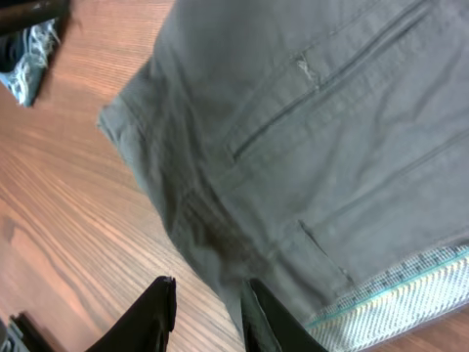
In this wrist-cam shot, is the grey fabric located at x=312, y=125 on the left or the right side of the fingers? Right
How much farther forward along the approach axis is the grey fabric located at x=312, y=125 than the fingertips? About 144 mm
